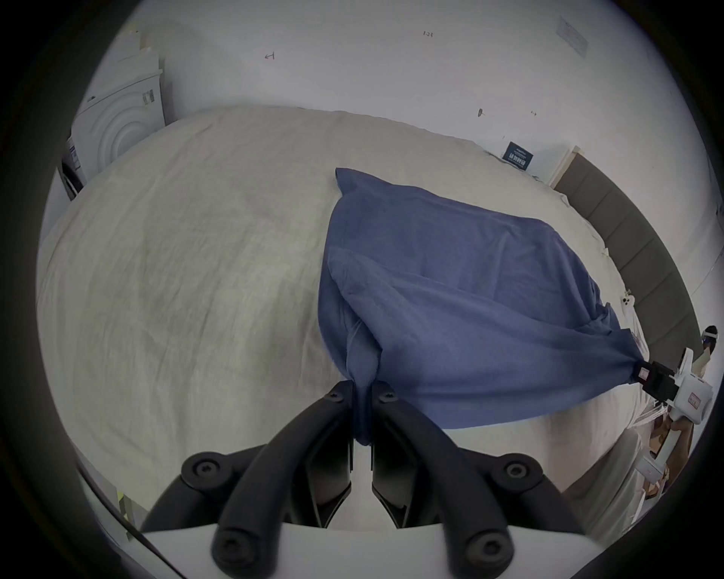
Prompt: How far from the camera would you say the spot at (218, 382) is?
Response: Around 13.2 centimeters.

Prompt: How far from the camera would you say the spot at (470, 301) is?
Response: Around 19.1 centimeters.

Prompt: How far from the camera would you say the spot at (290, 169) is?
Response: Around 29.7 centimeters.

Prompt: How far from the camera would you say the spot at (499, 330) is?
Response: Around 18.8 centimeters.

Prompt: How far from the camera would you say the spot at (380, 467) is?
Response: Around 7.3 centimeters.

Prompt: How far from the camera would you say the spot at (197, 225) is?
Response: Around 20.6 centimeters.

